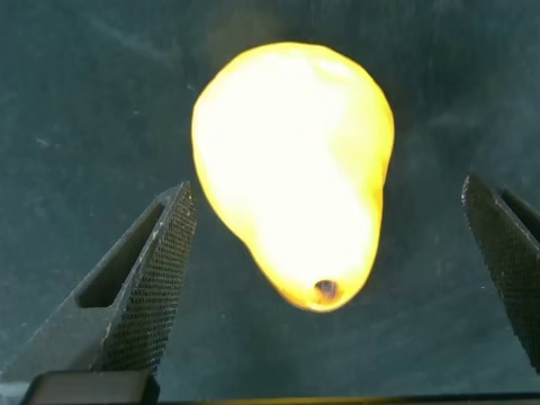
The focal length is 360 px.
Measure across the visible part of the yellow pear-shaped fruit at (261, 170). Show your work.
Actual size ≈ 5.2 cm
Edge pixels: (195, 160), (382, 188)
Size in the image = √((382 − 195)² + (188 − 160)²) = 189 px
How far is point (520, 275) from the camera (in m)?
0.089
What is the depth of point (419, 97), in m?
0.147
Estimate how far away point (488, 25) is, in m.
0.138
